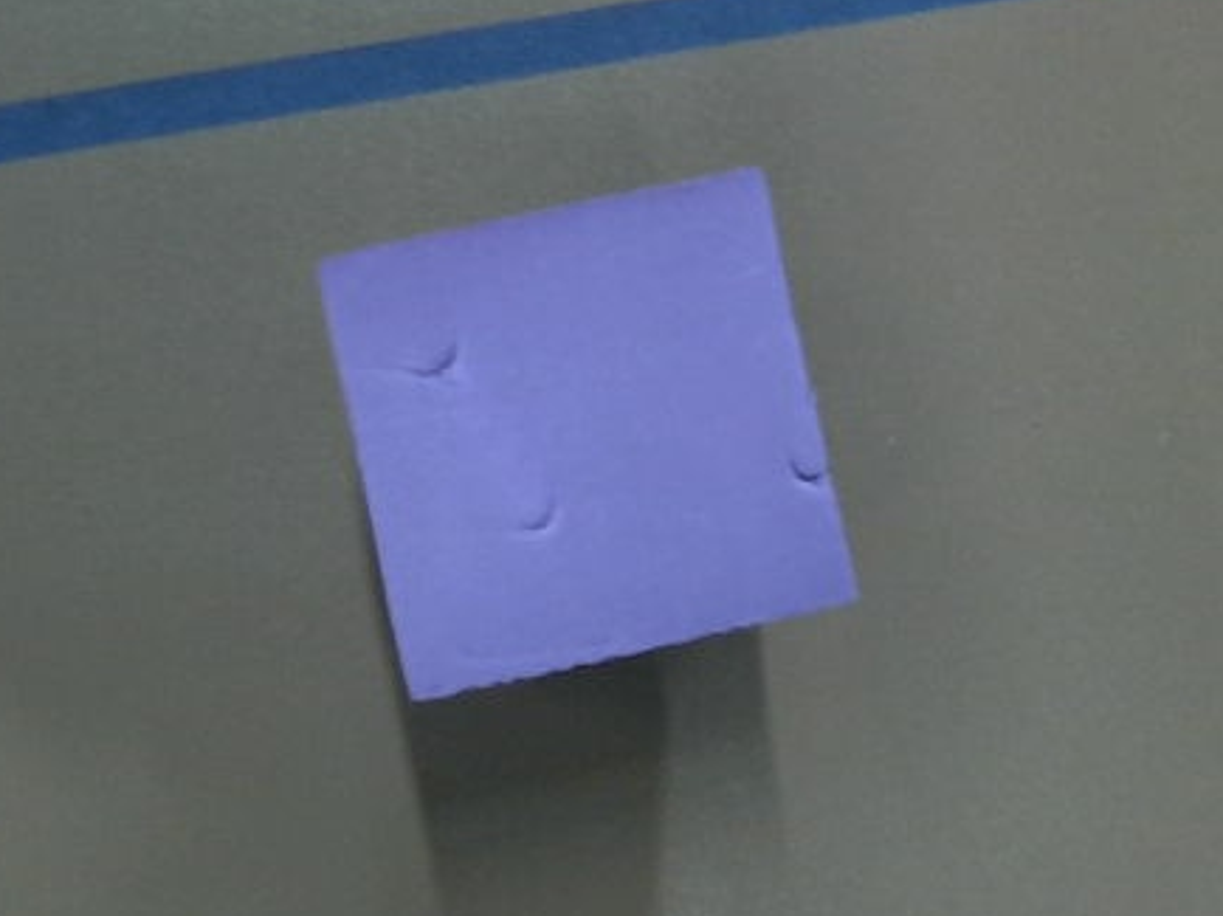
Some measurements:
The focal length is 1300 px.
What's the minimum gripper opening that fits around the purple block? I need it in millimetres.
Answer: Approx. 60 mm
